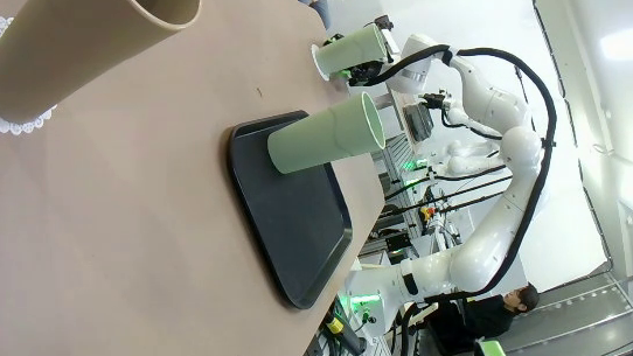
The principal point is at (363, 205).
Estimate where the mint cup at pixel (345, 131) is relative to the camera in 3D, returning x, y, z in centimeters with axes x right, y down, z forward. (-2.7, -9.6, 54.7)
